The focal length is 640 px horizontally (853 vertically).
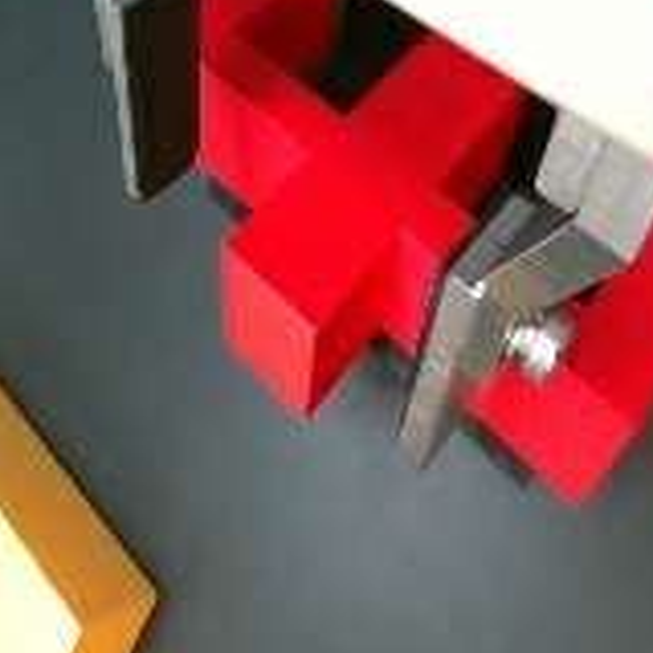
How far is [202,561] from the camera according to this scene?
0.260 meters

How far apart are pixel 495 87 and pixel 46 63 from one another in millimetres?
217

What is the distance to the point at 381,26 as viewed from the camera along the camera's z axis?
233 millimetres

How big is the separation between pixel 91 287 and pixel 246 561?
11.9 centimetres

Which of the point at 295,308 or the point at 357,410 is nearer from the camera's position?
the point at 295,308

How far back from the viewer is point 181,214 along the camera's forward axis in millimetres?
274

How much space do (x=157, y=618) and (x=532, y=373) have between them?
0.185 meters

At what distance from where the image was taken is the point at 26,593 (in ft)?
0.729

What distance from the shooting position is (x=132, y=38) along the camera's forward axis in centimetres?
15.1

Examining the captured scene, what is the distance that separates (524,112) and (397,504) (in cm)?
10.7

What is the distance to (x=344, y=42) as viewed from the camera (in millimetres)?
247

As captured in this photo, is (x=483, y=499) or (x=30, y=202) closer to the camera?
(x=483, y=499)

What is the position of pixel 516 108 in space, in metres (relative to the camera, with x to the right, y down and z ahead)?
(0.055, -0.048, 0.203)

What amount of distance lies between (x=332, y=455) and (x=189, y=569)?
0.242 ft

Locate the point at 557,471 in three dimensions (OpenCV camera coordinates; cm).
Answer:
(5.8, 2.8, 17.0)

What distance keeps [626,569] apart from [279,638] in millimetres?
123

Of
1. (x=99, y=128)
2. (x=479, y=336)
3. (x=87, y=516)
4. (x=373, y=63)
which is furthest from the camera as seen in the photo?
(x=99, y=128)

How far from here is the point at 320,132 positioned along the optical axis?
7.11 inches

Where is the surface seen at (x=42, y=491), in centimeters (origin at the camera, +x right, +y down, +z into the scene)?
(-12.1, 5.3, 25.8)

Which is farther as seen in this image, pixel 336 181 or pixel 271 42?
pixel 271 42

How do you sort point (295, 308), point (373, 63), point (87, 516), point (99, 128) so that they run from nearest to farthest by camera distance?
point (295, 308) → point (373, 63) → point (87, 516) → point (99, 128)

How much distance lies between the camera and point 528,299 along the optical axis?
115 millimetres

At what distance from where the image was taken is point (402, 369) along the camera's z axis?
190 mm
